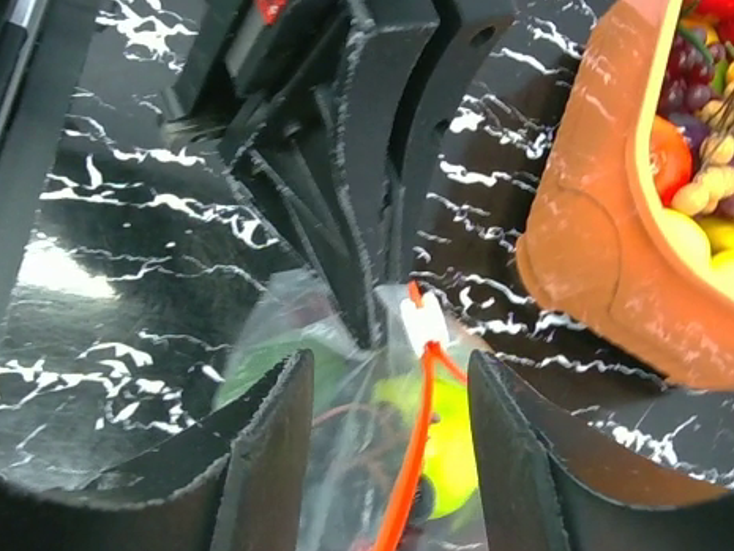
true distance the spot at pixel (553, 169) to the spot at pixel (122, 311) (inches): 13
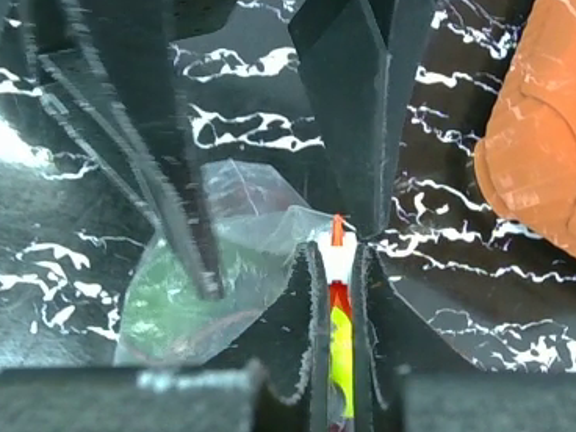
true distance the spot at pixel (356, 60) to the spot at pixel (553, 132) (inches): 10
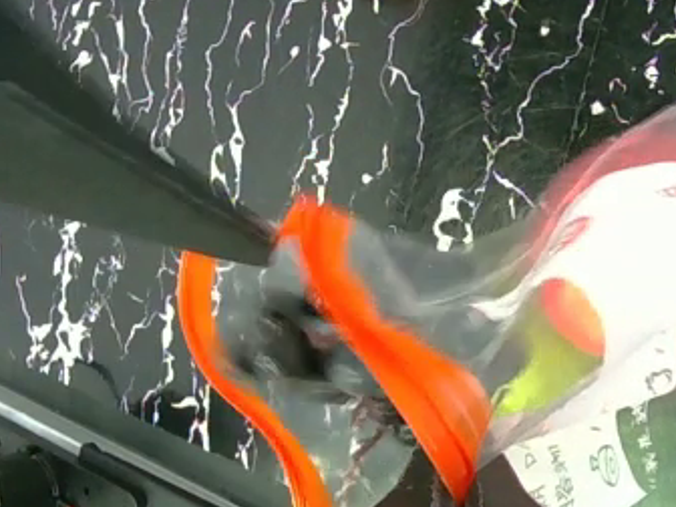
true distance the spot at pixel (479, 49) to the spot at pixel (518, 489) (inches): 14
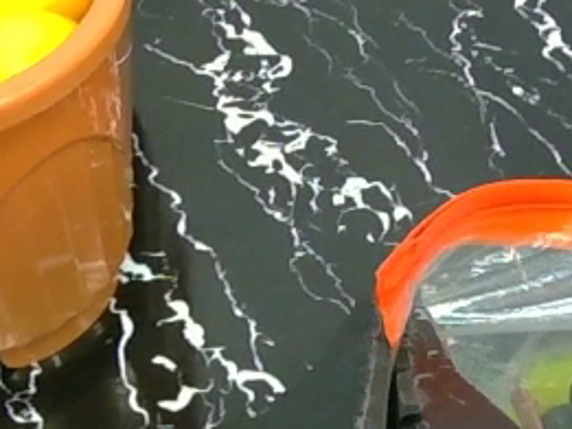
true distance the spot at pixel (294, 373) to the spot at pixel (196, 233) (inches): 4
